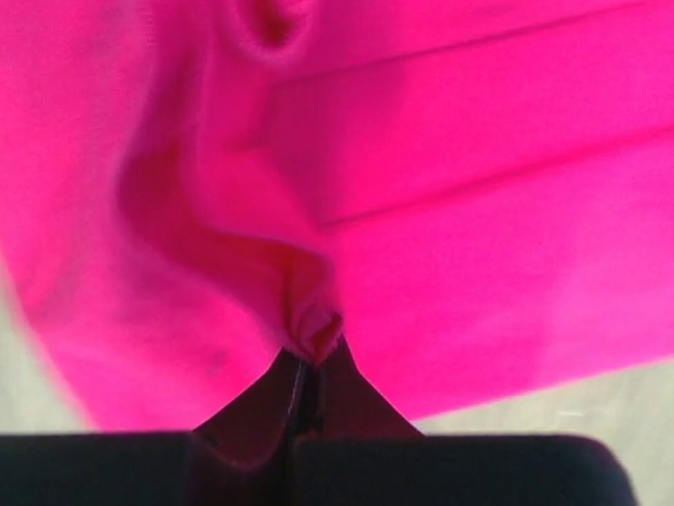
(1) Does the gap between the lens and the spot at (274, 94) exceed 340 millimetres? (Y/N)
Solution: N
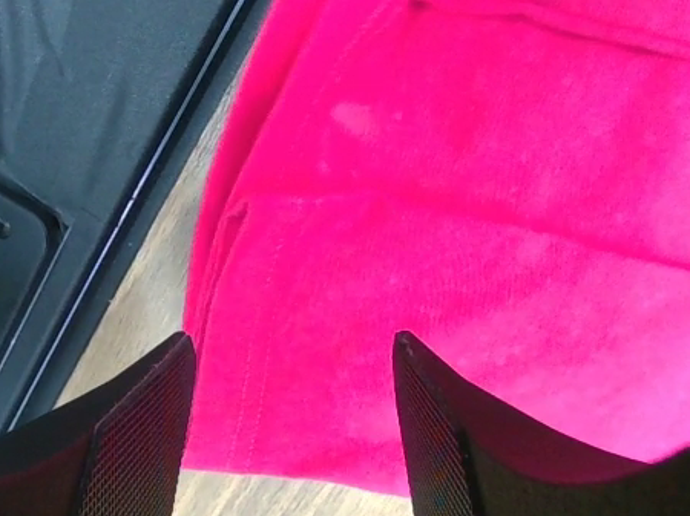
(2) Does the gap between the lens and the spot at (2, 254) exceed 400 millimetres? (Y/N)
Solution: N
